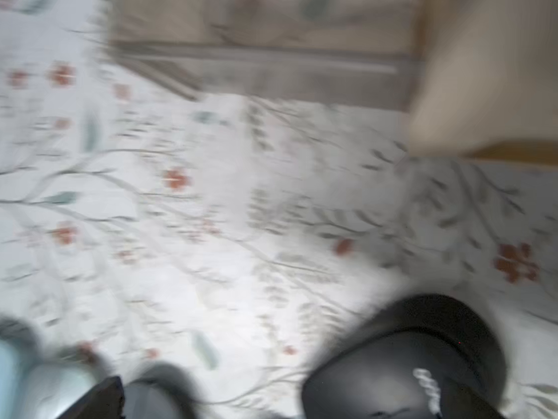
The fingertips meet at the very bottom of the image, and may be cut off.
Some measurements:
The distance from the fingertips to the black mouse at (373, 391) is 71 millimetres.
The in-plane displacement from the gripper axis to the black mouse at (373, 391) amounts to 39 millimetres to the right and 46 millimetres down.
